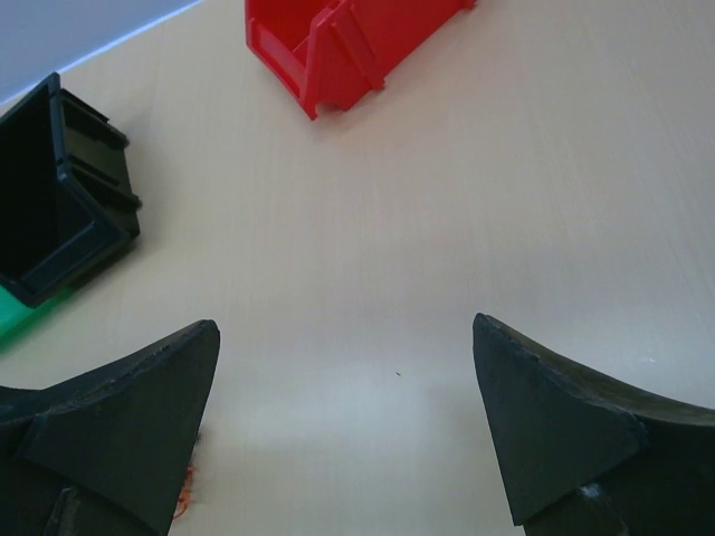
sideways offset the black plastic bin @ (60, 179) vs gripper
Measure in m.
0.227m to the left
sideways offset the red bin @ (331, 50) vs gripper
Measure in m.
0.012m to the left
